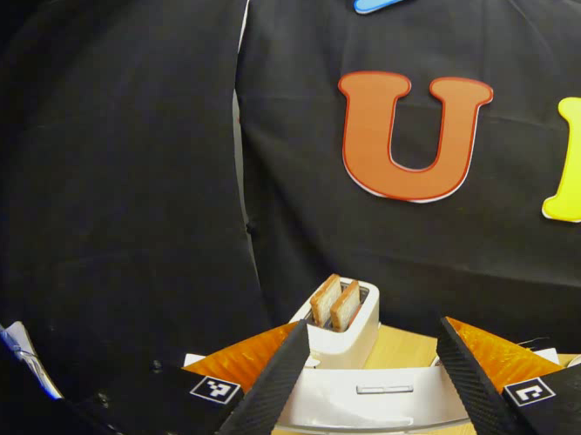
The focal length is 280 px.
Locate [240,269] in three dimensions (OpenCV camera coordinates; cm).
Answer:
(-14.6, 16.2, 76.7)

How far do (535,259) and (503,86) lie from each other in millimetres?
427

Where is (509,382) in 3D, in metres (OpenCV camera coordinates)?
(0.069, 0.071, 0.059)

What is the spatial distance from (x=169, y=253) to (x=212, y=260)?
0.410 feet

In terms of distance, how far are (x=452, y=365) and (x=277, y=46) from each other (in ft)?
2.342

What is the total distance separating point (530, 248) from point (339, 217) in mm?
439

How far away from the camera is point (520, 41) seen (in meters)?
0.294

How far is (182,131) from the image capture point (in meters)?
0.565

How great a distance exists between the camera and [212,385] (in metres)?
0.079

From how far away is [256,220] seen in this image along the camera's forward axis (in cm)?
75.8

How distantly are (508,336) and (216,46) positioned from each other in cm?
108.4

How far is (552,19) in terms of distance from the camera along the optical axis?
0.218m

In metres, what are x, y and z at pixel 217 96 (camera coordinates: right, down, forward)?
(-0.192, -0.307, 0.583)

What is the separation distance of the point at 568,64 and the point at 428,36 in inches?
12.03

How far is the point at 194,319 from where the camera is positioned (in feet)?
2.315

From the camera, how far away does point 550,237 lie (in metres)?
0.382

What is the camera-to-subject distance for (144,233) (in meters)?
0.574

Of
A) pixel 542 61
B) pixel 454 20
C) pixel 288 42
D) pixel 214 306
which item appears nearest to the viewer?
pixel 542 61

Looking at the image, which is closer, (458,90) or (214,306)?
(458,90)

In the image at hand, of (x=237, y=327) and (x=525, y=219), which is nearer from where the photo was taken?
(x=525, y=219)

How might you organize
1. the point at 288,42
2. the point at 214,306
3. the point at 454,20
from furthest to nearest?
the point at 214,306
the point at 288,42
the point at 454,20

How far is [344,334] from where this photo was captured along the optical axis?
0.409m
